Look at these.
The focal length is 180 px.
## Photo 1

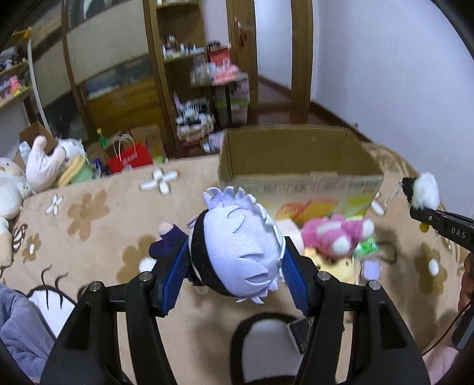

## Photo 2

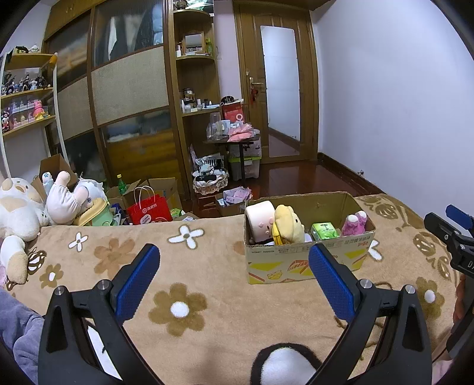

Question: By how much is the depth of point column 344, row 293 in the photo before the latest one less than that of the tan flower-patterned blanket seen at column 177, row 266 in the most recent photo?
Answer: 31.2 cm

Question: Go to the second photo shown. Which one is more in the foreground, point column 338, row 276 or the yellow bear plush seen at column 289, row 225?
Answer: point column 338, row 276

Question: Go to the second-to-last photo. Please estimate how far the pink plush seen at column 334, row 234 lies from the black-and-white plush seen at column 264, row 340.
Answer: about 15.4 cm

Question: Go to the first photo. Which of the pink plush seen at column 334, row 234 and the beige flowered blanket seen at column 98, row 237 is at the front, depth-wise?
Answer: the pink plush

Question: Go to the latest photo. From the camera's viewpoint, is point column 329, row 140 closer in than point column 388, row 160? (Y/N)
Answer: N

